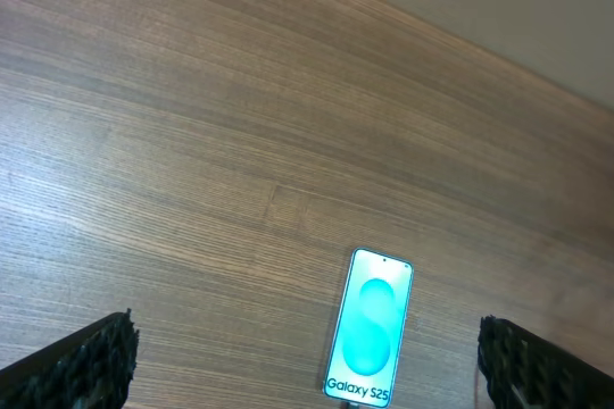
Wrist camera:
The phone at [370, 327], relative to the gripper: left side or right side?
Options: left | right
right
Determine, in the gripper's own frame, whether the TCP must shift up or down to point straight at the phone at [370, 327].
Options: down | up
down
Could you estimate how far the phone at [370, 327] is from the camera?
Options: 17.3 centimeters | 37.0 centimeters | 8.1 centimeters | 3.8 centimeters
37.0 centimeters
